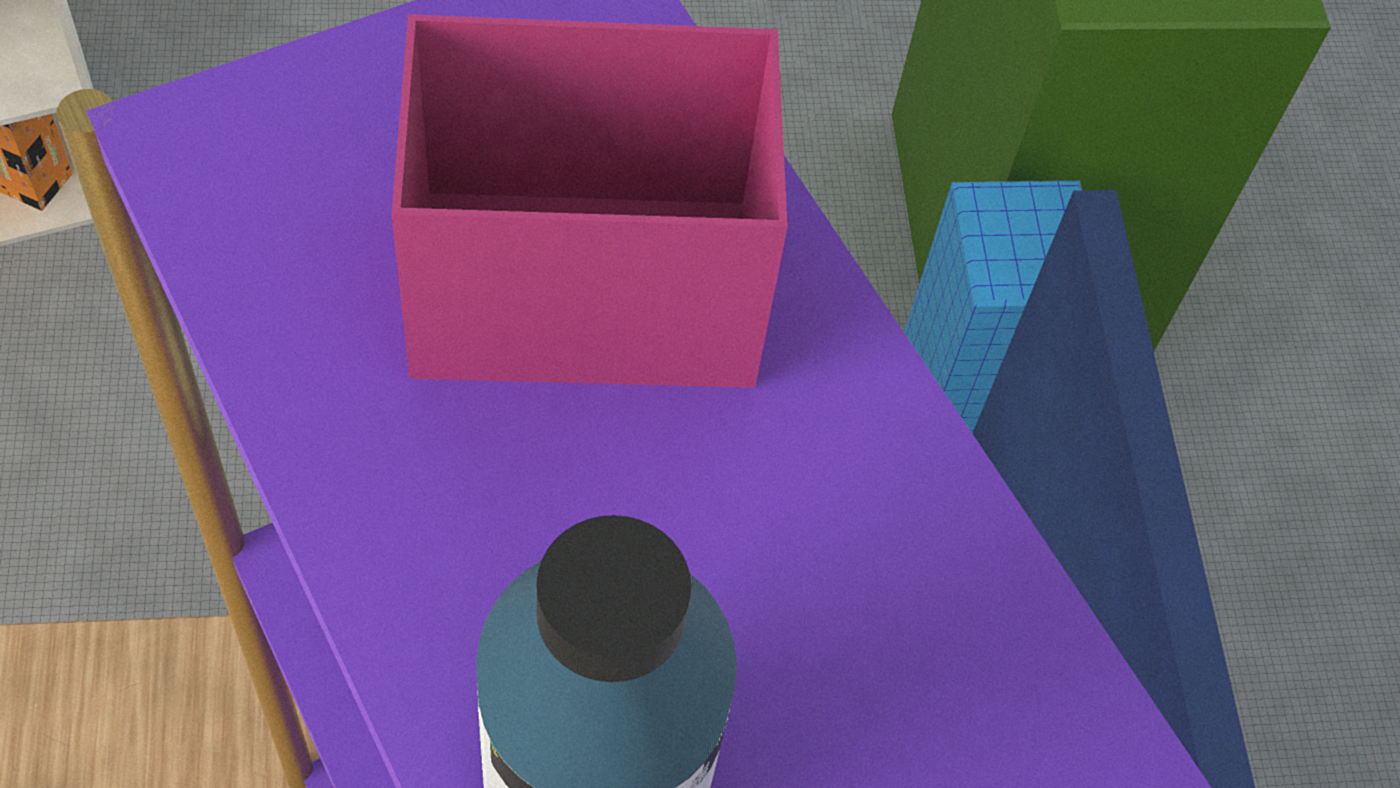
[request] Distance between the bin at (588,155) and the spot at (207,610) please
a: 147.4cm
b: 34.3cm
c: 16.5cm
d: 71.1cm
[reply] a
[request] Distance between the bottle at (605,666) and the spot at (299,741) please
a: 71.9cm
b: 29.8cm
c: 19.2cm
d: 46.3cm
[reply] a
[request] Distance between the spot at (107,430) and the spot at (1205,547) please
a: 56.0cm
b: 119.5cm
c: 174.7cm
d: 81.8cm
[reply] b
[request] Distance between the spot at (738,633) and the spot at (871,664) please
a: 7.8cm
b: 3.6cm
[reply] b
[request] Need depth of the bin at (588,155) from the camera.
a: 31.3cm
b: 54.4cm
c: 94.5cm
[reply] b
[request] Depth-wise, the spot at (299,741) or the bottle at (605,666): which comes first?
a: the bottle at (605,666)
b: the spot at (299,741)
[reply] a
